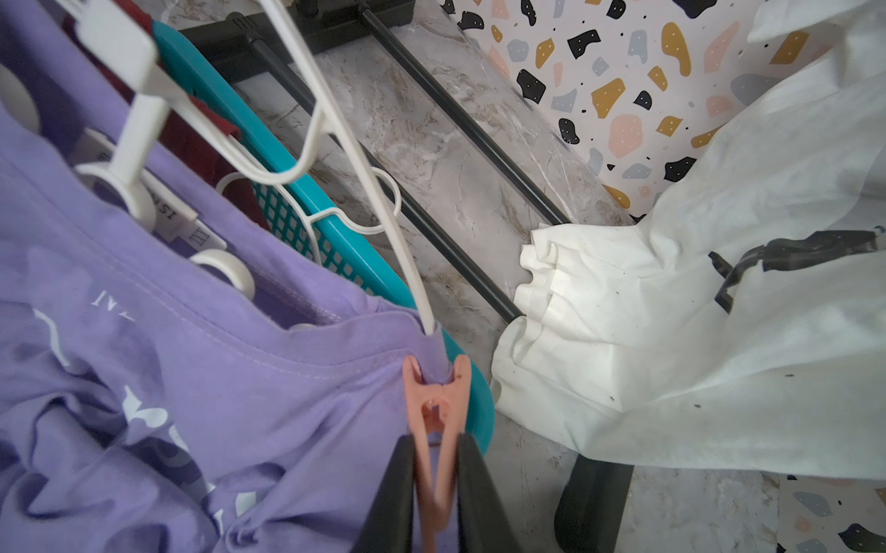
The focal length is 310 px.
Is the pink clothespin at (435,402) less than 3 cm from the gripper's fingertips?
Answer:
Yes
